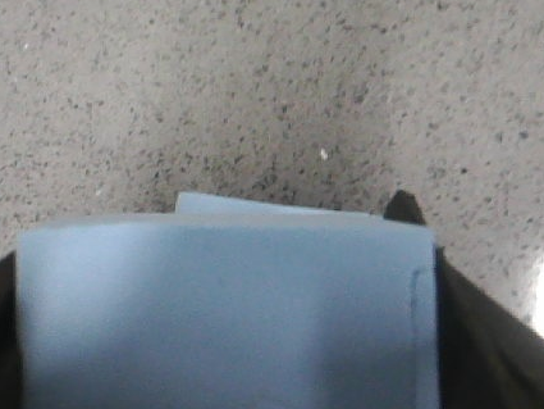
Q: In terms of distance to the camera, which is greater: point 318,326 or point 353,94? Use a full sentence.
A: Of point 318,326 and point 353,94, the camera is farther from point 353,94.
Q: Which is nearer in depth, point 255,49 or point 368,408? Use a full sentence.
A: In the comparison between point 255,49 and point 368,408, the closer to the camera is point 368,408.
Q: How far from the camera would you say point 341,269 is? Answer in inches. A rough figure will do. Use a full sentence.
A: The distance between the camera and point 341,269 comes out to 4 in.
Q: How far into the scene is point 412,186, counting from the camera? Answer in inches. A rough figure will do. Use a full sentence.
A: The depth at point 412,186 is 9 in.
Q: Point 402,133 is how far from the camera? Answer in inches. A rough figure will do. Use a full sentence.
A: The estimated depth of point 402,133 from the camera is 9 in.
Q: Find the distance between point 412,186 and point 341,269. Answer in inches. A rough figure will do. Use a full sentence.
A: In the real scene, point 412,186 and point 341,269 are separated by 6 in, point to point.
